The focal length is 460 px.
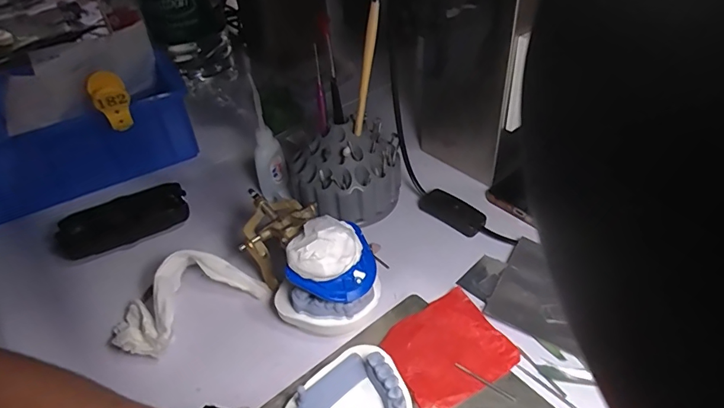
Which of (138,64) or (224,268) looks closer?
(224,268)

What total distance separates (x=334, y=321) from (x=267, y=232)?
0.087 m

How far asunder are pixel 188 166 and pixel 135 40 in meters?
0.147

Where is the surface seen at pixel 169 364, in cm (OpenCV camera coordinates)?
(-14.5, 12.1, 34.7)

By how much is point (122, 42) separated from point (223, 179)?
6.96 inches

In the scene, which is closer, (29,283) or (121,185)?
(29,283)

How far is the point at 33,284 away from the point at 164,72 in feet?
0.969

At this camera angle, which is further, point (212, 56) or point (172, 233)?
point (212, 56)

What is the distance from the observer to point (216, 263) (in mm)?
367

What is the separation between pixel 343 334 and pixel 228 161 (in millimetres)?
284

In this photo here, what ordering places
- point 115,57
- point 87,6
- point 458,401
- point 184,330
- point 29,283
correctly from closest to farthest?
point 458,401 → point 184,330 → point 29,283 → point 115,57 → point 87,6

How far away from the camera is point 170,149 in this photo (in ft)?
1.712

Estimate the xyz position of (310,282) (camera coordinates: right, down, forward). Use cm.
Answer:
(-3.5, 5.4, 31.4)

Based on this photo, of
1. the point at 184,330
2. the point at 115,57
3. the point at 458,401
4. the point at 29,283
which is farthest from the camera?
the point at 115,57

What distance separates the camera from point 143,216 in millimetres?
436

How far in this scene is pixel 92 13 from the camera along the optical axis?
1019 millimetres

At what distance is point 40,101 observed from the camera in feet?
1.468

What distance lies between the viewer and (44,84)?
0.427m

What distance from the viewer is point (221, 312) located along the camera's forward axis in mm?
368

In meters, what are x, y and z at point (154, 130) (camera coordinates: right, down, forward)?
(-0.224, -0.079, 0.498)

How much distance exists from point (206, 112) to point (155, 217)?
9.62 inches

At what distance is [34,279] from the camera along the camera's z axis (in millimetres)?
418

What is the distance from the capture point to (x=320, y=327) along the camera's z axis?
1.086ft
